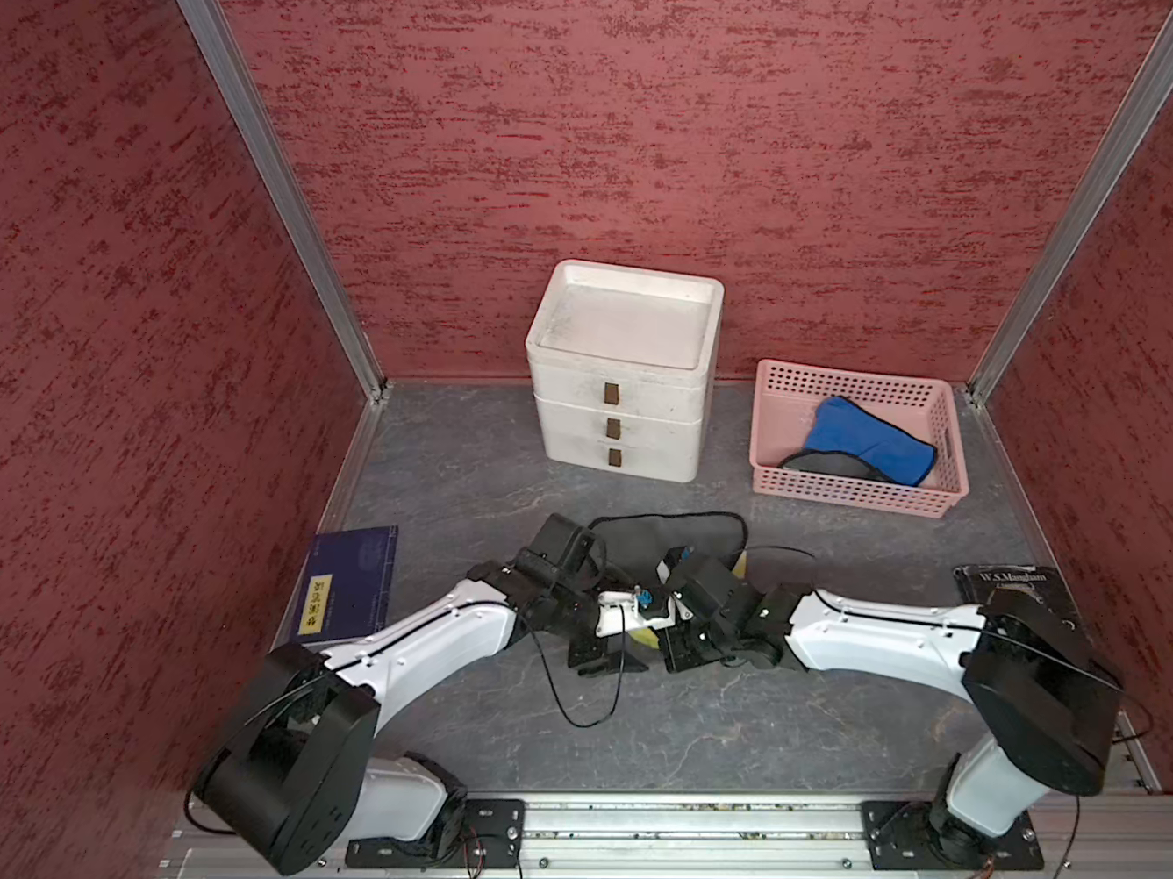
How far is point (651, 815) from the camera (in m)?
0.774
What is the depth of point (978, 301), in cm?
113.0
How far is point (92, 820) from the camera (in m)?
0.646
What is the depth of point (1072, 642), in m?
0.481
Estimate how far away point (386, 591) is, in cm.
95.3
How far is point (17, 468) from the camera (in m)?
0.566
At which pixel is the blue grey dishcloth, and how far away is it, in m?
(845, 438), 1.141 m
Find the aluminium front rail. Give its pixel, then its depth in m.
(567, 838), 0.767 m
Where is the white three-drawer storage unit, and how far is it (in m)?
(623, 357), 0.927 m
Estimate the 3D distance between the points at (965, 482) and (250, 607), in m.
1.078
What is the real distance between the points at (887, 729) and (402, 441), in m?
0.912
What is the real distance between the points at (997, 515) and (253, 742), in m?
1.055
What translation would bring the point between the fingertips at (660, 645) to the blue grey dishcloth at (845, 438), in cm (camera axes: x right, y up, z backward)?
33.7, 28.4, -27.5
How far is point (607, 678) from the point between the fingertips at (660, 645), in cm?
8.9
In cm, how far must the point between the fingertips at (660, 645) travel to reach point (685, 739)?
12.2
